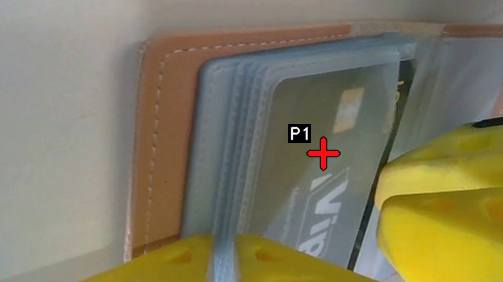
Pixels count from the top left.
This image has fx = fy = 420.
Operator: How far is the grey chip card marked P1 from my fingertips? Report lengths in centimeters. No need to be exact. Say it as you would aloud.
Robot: Three centimetres
